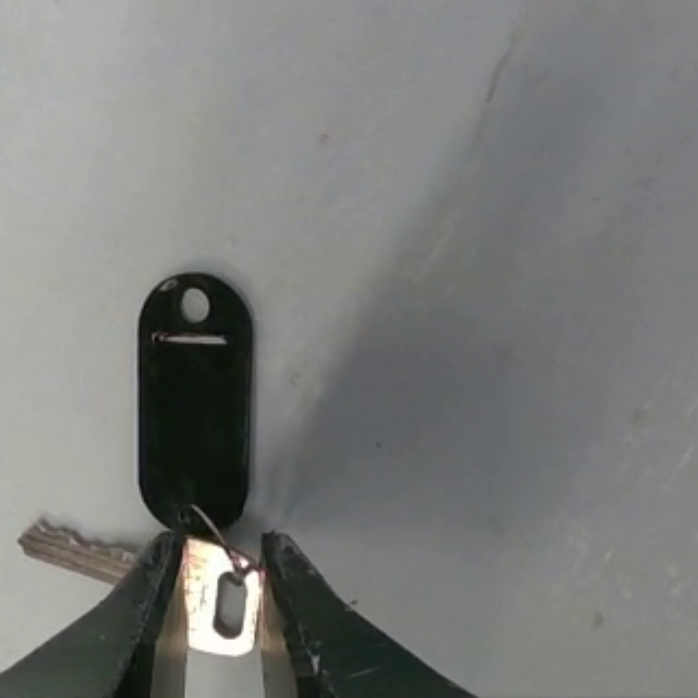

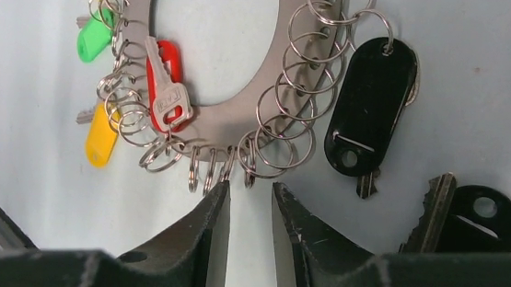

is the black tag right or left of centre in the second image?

Right.

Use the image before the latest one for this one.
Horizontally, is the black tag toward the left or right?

Left.

